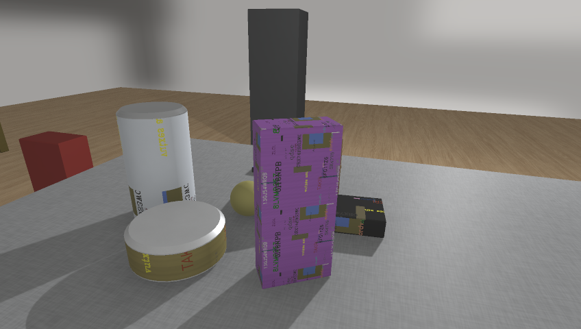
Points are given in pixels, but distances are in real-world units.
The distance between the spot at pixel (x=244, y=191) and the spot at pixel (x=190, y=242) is 0.098 metres.
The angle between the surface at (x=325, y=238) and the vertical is 0°.
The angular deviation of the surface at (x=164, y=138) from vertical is 0°.
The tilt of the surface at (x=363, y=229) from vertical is 0°.
